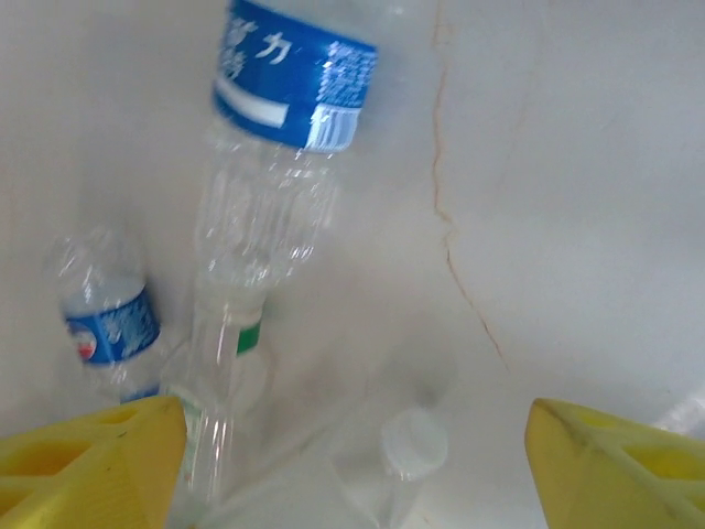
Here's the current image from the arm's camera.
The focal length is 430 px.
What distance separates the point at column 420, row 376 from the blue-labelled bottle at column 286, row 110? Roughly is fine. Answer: 6 inches
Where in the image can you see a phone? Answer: not in frame
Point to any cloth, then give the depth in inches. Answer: can't see any cloth
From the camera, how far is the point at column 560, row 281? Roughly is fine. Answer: 7 inches
